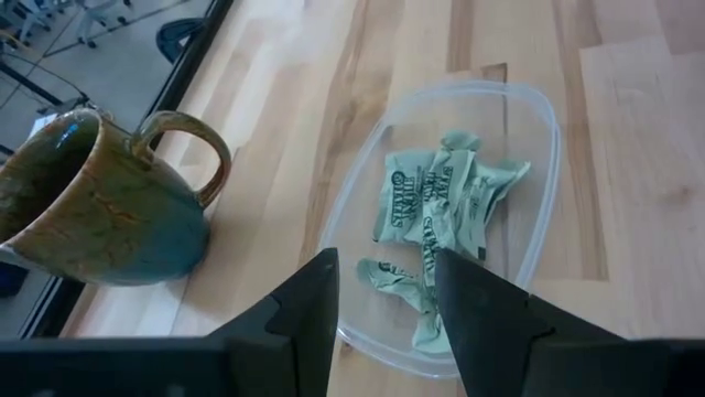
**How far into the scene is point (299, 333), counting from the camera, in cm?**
Looks like 6.0 centimeters.

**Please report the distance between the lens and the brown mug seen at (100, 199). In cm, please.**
Somewhere near 19.5 centimeters.

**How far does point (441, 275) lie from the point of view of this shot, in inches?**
The depth is 3.9 inches.

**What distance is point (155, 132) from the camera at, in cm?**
It's 21.3 centimeters away.

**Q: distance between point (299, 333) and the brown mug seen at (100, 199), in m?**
Around 0.190 meters, point to point.

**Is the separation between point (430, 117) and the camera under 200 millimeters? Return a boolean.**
False

